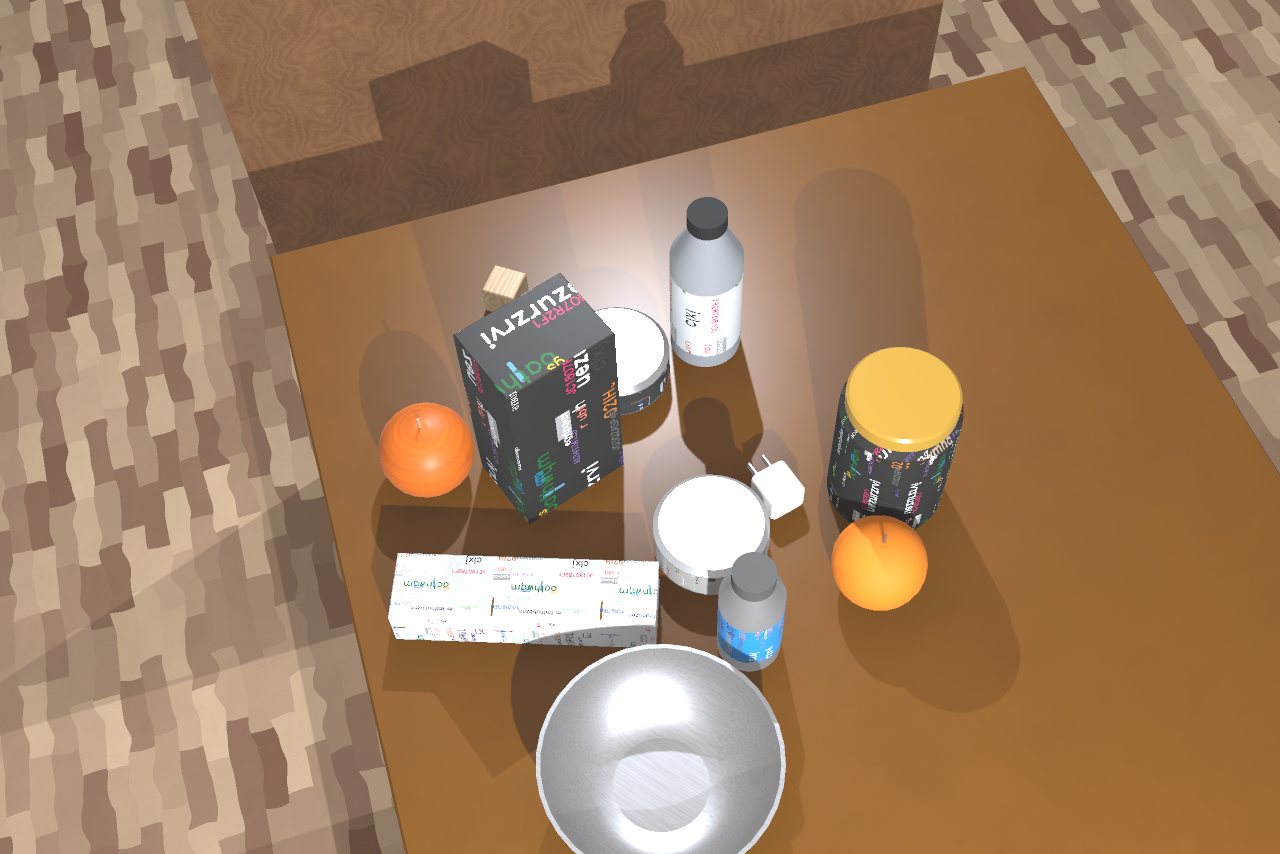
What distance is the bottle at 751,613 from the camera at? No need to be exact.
39 inches
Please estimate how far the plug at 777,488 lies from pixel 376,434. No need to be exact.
12 inches
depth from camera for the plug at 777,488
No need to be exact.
44 inches
